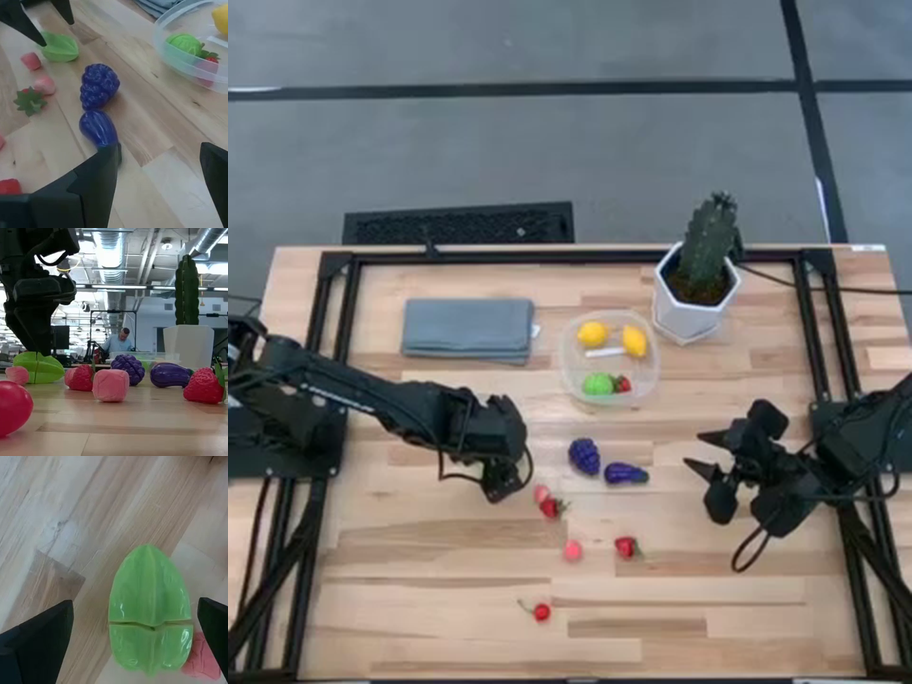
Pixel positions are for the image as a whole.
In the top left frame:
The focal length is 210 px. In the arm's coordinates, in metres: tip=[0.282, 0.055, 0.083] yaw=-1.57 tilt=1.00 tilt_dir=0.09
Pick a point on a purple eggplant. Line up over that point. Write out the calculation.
Purple eggplant: pixel (96, 128)
Where the gripper would land: (166, 201)
Gap right in the image ≈ -0.070 m
Gap up in the image ≈ 0.071 m
Image right, in the arm's axes = (cos(yaw), sin(yaw)) = (cos(-1.57), sin(-1.57)) = (0.001, -1.000)
Image up, in the arm's axes = (-sin(yaw), cos(yaw)) = (1.000, 0.001)
Move = gap right · image right + gap up · image up = -0.070 · (0.001, -1.000) + 0.071 · (1.000, 0.001) = (0.071, 0.070) m
New position = tip + move = (0.282, 0.055) + (0.071, 0.070) = (0.353, 0.125) m
Distance to move = √(0.071² + 0.070²) = 0.100 m
Already lined up (within 0.02 m)? 0.100 ≥ 0.02, so no
